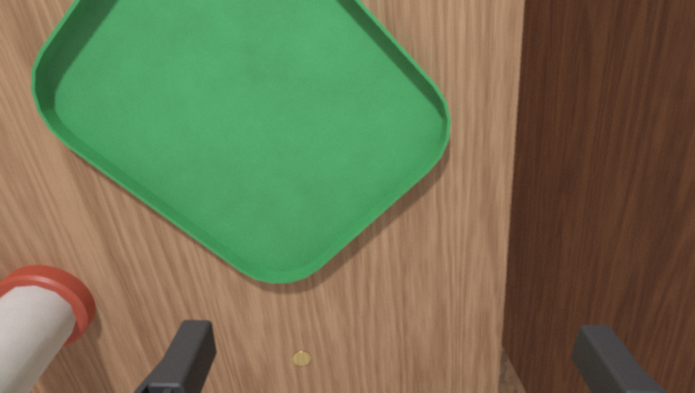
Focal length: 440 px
* **camera proximity the spot at pixel (368, 304) vs the tray at pixel (245, 119):** the tray at pixel (245, 119)
* **the coin at pixel (302, 358) camera range:** 49 centimeters
* **the spot at pixel (529, 151) behind the spot at pixel (163, 125) (depth):** 65 centimeters
* **the spot at pixel (411, 83) z distance from camera:** 37 centimeters
